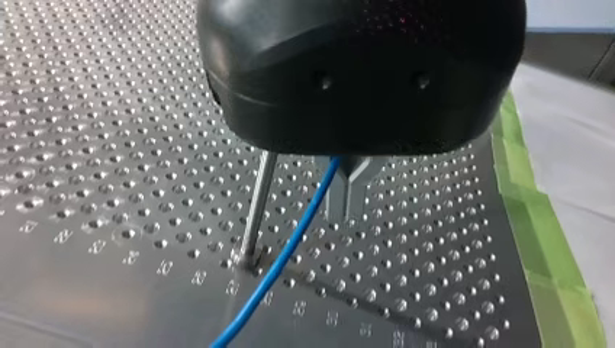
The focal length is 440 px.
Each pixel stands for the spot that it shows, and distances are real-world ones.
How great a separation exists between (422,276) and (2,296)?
24.0 centimetres

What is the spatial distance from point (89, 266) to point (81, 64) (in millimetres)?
229

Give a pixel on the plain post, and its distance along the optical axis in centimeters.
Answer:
[256, 210], 24.3 centimeters

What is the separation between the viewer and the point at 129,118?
1.143 feet

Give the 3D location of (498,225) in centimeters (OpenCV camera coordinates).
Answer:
(15.2, 3.1, 36.3)

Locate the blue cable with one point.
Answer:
(286, 251)

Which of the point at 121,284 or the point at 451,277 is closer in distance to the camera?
the point at 121,284

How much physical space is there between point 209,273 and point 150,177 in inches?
3.57

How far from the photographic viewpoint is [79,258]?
24.2 centimetres

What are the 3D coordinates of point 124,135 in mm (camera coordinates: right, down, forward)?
(-143, -40, 336)

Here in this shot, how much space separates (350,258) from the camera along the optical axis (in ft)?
0.958

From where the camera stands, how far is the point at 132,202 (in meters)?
0.282

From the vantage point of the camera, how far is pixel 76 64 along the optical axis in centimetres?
38.8

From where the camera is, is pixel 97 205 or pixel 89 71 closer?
pixel 97 205

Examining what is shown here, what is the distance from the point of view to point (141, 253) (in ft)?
0.836

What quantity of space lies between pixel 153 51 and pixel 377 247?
304 millimetres

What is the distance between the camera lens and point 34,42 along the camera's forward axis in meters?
0.401

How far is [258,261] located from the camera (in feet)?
0.885

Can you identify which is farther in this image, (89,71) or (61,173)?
(89,71)
